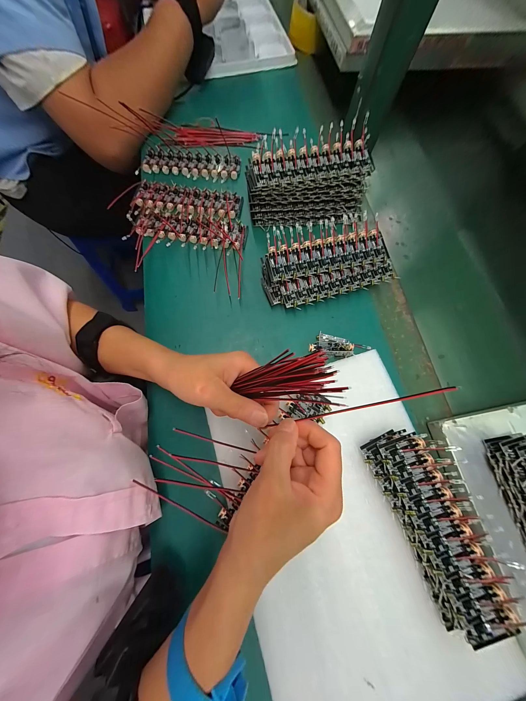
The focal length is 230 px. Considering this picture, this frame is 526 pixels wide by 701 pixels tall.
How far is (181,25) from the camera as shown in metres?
0.361

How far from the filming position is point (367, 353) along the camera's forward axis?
279mm

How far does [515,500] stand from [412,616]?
0.475 feet

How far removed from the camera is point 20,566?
0.143 metres

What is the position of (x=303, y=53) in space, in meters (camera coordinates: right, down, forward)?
(0.093, -0.676, 0.514)

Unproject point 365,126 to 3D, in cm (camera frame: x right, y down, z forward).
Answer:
(13.7, -29.9, 30.2)

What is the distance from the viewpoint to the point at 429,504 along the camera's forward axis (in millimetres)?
216

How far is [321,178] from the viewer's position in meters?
0.297

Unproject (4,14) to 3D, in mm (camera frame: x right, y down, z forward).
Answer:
(-306, -398, 267)

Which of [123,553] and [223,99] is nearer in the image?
[123,553]

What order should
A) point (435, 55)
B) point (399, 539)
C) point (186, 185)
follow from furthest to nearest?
point (435, 55), point (186, 185), point (399, 539)

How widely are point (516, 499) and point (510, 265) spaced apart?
56.9 centimetres

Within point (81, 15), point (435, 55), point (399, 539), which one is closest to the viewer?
point (399, 539)

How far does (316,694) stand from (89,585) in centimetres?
21.0

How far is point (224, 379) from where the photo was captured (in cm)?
18.4

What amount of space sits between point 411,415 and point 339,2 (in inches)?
36.40

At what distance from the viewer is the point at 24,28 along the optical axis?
0.275 meters

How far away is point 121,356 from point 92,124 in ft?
1.179

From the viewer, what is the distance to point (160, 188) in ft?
1.159

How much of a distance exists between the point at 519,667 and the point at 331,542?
181 millimetres

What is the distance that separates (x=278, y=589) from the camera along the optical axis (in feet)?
0.680

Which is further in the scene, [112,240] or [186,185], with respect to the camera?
[112,240]
